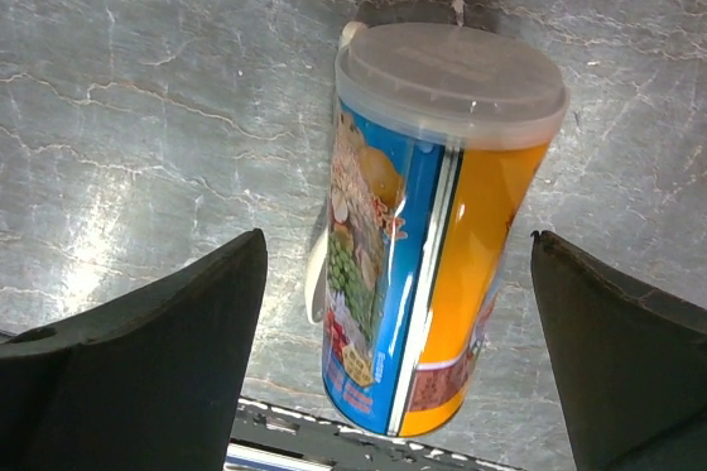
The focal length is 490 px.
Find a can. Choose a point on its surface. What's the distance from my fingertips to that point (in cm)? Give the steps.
Where the fingertips would meet: pixel (397, 248), depth ≈ 14.9 cm
Can: pixel (450, 111), depth ≈ 11.5 cm
Forward = object depth − fingertip depth = 11.5 − 14.9 = -3.4 cm
Right of the fingertips ≈ 1.3 cm
Down from the fingertips ≈ -3.6 cm
Distance = √(forward² + right² + down²) = √((-3.4)² + 1.3² + (-3.6)²) = 5.1 cm
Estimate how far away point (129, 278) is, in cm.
22.2
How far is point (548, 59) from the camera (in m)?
0.169
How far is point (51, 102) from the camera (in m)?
0.173
